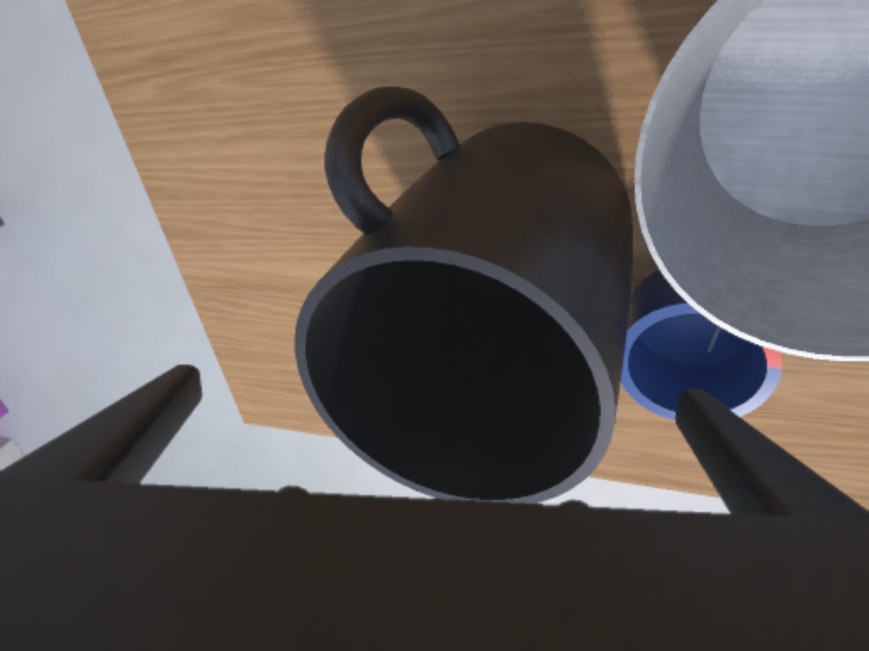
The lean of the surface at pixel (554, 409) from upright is 1 deg.
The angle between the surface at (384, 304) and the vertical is 1 deg.
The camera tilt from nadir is 41 deg.
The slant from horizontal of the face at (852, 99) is 0 deg.
